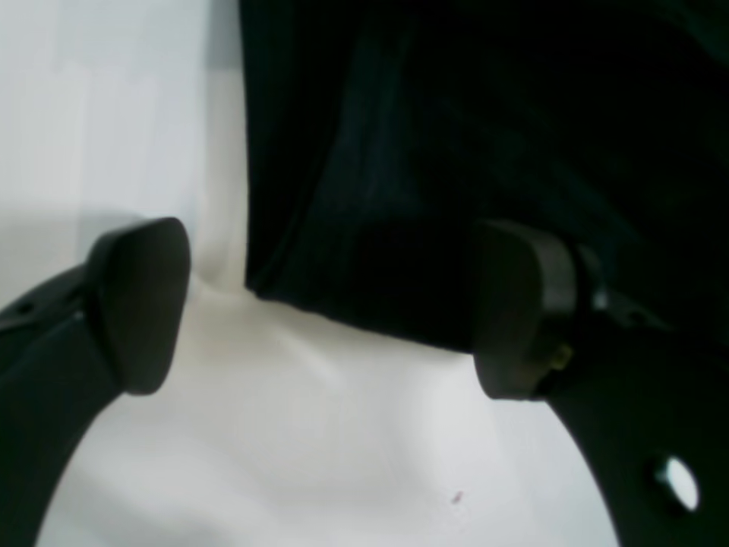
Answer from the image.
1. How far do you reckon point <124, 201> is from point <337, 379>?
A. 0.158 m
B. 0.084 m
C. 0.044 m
B.
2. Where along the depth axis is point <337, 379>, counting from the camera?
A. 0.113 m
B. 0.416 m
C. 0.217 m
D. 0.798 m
A.
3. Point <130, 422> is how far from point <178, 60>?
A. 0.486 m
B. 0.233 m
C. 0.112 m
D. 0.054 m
C.
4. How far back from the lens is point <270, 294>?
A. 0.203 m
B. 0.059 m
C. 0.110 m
C.
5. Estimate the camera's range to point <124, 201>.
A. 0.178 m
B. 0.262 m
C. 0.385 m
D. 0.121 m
D.
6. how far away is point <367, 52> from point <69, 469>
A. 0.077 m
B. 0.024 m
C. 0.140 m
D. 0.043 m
C.
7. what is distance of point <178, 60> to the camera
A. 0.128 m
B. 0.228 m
A.
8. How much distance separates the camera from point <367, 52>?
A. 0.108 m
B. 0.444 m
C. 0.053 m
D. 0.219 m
A.
